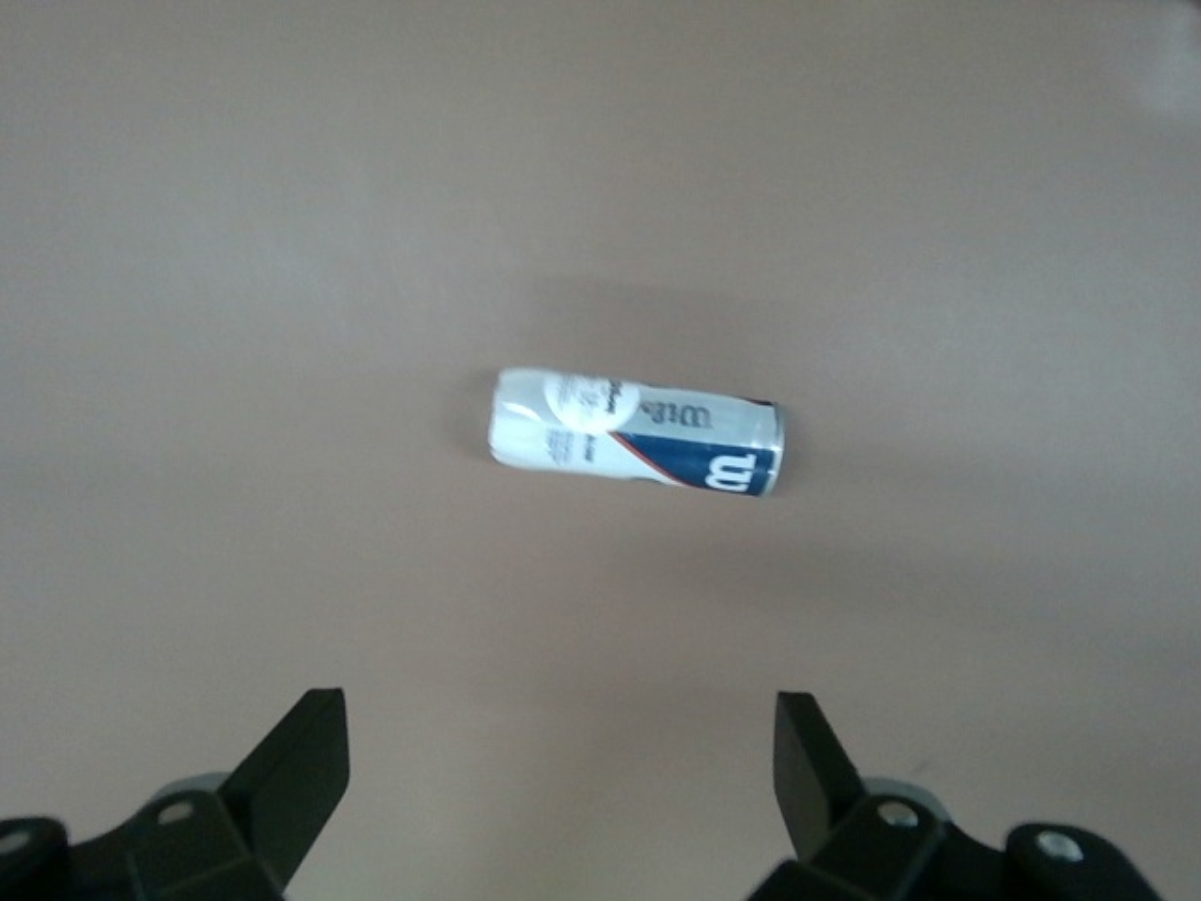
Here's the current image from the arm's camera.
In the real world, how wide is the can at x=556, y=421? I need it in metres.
0.068 metres.
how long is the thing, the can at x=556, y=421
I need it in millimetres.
214 millimetres.
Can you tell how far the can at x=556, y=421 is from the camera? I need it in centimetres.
52.3 centimetres.
